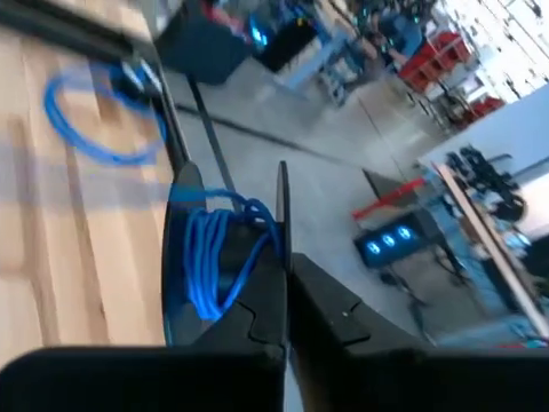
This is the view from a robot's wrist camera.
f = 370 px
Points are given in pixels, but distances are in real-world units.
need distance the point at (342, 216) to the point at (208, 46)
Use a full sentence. Measured point to point, the point at (342, 216) and the point at (208, 46) are 5.1 feet apart.
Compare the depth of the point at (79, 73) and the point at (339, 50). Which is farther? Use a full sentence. Ranking the point at (79, 73) and the point at (339, 50) by depth, the farther comes out as the point at (339, 50).
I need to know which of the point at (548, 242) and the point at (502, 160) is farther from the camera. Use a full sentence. In terms of distance to the camera, between the point at (548, 242) and the point at (502, 160) the larger belongs to the point at (502, 160).
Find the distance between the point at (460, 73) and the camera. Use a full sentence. The image puts the point at (460, 73) at a depth of 17.5 feet.
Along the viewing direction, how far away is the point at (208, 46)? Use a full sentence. From the lens, the point at (208, 46) is about 6.8 feet away.
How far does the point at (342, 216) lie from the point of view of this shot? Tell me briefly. The depth of the point at (342, 216) is 9.4 feet.
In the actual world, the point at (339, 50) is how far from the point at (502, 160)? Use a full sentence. Going straight from the point at (339, 50) to the point at (502, 160) covers 10.1 feet.
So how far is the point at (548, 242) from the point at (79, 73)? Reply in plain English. Straight-line distance, the point at (548, 242) to the point at (79, 73): 11.0 feet.
